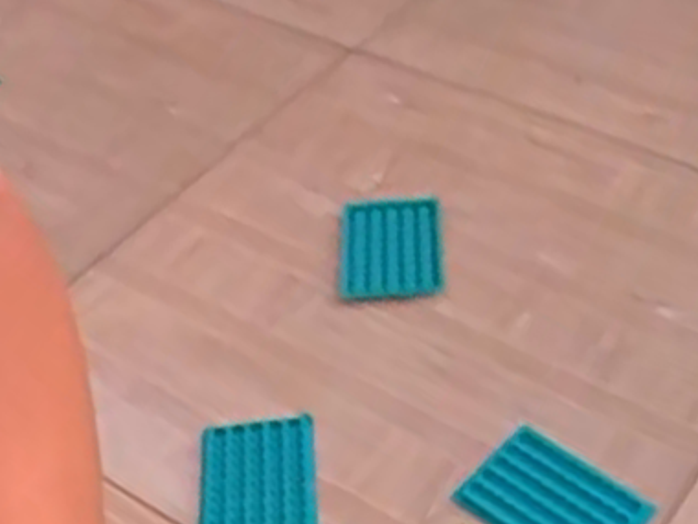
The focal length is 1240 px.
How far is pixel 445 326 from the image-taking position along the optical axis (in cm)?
112.2

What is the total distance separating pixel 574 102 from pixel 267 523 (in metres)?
0.615

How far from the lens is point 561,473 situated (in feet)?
3.278

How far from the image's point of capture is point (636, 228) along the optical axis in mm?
1212

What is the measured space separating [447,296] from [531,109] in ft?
0.997

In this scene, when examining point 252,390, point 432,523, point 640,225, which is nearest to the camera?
point 432,523

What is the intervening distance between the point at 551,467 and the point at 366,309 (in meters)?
0.244

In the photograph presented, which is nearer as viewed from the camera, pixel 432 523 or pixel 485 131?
pixel 432 523

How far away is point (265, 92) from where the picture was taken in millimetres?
1364

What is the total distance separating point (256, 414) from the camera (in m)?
1.073

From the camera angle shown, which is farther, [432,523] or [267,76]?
[267,76]

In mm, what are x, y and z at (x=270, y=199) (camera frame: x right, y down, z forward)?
(-78, -63, 1247)

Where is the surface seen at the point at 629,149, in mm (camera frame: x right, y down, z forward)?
(293, -117, 1292)

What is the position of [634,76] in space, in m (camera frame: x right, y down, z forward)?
(0.326, -0.212, 1.409)

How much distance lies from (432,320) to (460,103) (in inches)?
12.88

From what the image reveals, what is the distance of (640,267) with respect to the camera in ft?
3.856

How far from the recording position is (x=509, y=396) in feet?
3.485

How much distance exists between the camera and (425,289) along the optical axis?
115.4 cm

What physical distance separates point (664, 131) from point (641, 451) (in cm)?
44.1

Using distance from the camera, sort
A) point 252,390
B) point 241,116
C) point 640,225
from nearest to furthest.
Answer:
point 252,390, point 640,225, point 241,116

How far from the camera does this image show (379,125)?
1325 millimetres

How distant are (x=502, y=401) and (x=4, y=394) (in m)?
0.800

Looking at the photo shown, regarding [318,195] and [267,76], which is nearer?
[318,195]
